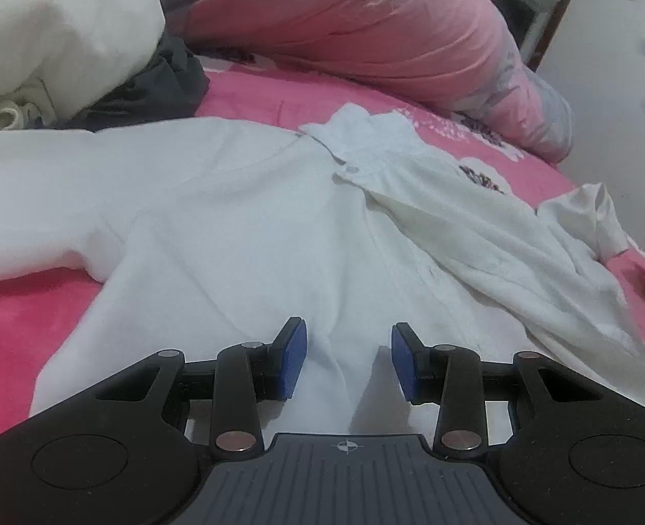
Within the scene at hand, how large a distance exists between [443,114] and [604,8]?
1462 millimetres

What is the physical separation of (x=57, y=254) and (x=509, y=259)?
27.0 cm

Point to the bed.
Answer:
[6, 314]

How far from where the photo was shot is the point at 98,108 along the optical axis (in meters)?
0.224

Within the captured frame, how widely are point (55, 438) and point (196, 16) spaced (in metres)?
0.489

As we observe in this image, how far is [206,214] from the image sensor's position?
7.64 inches

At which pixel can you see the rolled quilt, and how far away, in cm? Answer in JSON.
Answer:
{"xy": [347, 7], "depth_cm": 43.7}

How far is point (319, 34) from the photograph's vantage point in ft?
1.566

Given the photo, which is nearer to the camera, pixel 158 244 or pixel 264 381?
pixel 264 381

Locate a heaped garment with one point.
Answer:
(26, 13)

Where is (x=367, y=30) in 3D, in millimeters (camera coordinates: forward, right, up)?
(477, 60, 332)

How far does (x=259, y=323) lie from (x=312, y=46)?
490 mm

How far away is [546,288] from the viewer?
0.803 feet

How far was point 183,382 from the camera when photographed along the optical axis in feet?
0.295

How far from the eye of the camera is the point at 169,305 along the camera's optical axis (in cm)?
13.3

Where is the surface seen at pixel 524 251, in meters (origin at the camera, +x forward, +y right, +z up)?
(0.255, 0.149, 0.007)

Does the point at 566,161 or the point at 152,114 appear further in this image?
the point at 566,161

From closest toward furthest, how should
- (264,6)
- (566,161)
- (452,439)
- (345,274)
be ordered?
(452,439) → (345,274) → (264,6) → (566,161)

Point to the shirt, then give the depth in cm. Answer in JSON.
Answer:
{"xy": [256, 222], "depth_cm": 20.8}

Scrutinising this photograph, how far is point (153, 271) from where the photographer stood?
0.451 ft

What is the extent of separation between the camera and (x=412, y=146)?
359 millimetres
